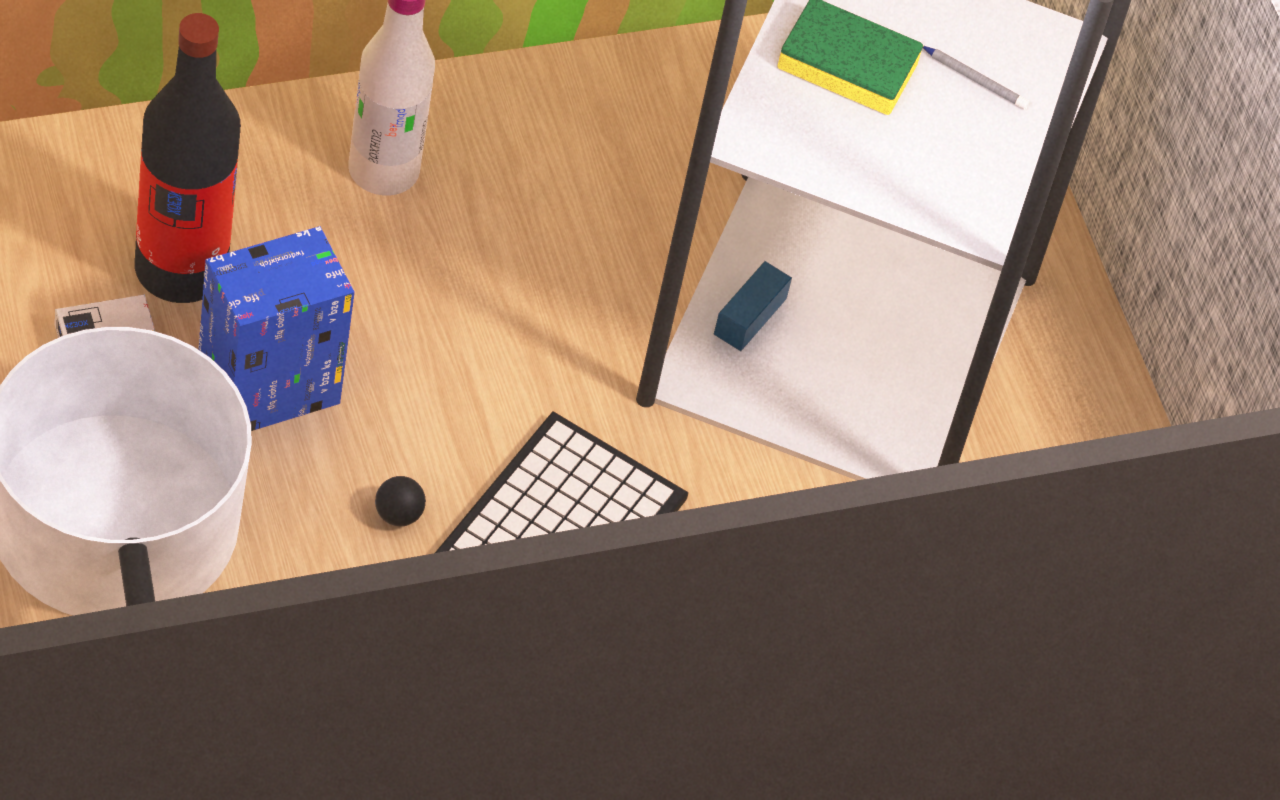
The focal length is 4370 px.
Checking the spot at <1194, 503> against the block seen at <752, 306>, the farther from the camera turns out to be the block seen at <752, 306>.
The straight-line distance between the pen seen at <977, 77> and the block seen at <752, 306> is 0.32 metres.
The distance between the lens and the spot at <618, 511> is 3.46 metres.
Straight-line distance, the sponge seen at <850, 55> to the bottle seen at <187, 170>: 0.52 metres.
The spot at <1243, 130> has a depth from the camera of 3.37 metres.
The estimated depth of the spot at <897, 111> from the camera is 3.33 metres.
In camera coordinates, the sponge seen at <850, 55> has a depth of 3.33 metres.
